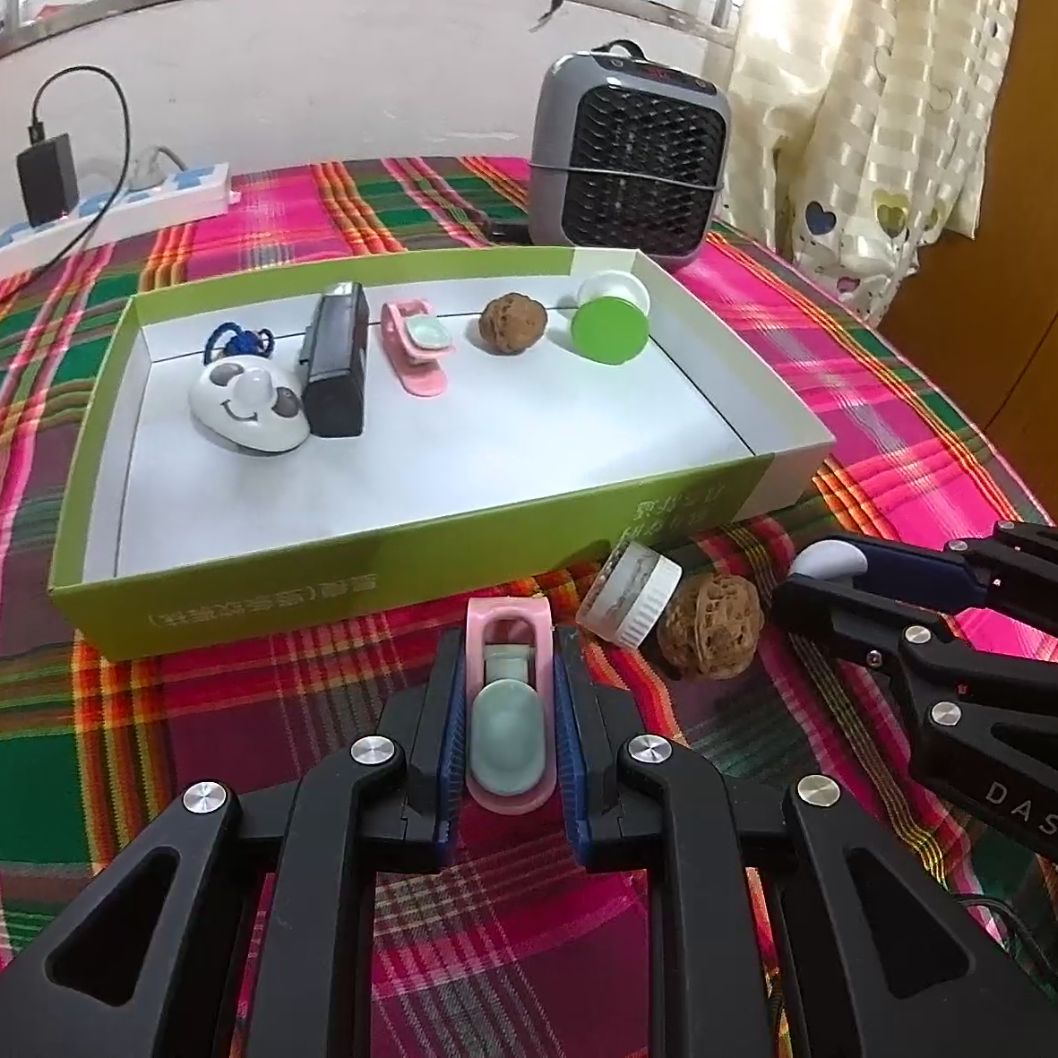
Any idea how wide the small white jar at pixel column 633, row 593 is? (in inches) 0.7 inches
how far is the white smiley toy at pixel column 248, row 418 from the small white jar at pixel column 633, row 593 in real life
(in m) 0.127 metres
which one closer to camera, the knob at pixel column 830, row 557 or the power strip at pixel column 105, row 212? The knob is closer.
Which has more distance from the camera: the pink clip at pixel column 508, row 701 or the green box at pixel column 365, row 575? The green box, by depth.
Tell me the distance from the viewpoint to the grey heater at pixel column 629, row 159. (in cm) I'd say 25.2 centimetres.
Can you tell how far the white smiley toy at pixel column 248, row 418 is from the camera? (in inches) 6.3 inches.
